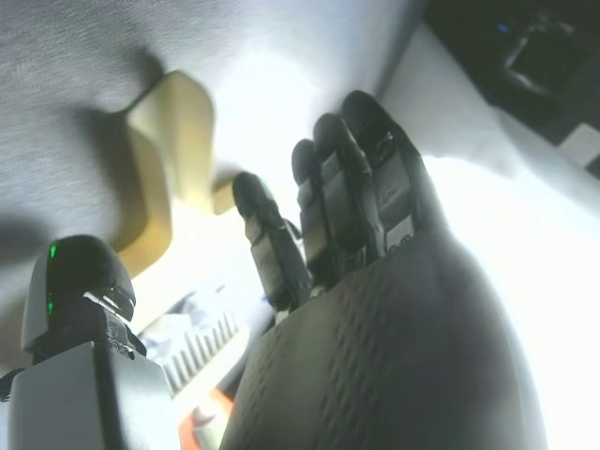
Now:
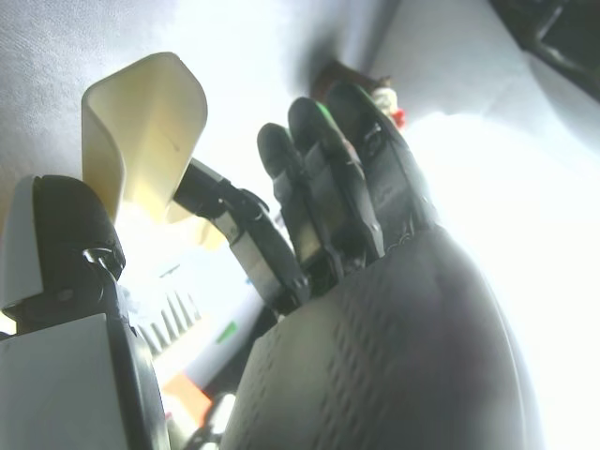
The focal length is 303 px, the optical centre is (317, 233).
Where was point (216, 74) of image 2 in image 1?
[276, 143]
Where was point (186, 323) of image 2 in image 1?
[227, 335]
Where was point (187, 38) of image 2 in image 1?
[266, 124]
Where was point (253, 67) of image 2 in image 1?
[298, 134]
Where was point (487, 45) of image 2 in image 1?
[467, 106]
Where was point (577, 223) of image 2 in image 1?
[544, 242]
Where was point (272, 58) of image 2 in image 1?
[310, 126]
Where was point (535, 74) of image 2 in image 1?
[505, 128]
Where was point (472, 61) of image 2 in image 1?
[455, 118]
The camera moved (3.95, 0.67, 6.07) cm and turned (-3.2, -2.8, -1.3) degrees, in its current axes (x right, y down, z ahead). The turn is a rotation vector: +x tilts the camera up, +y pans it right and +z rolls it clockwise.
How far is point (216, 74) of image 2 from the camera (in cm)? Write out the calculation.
Same point in image 1: (276, 143)
Lens distortion: small
Corrected for the turn = (276, 143) rotated by (3.2, 2.8, 1.3) degrees = (293, 124)
Parallax in x = 293 - 216 = 77 px
Pixels from centre = 293 - 317 = -24 px
Depth = (focal length * move right - pixels from centre * move ahead) / parallax = (303 * 3.95 - (-24) * 6.07) / 77 = (1196.85 - (-145.68)) / 77 = 1342.53 / 77 = 17.4 cm
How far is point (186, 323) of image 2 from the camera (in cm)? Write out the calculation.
Same point in image 1: (227, 335)
Lens distortion: small
Corrected for the turn = (227, 335) rotated by (3.2, 2.8, 1.3) degrees = (242, 313)
Parallax in x = 242 - 186 = 56 px
Pixels from centre = 242 - 317 = -75 px
Depth = (focal length * move right - pixels from centre * move ahead) / parallax = (303 * 3.95 - (-75) * 6.07) / 56 = (1196.85 - (-455.25)) / 56 = 1652.1 / 56 = 29.5 cm
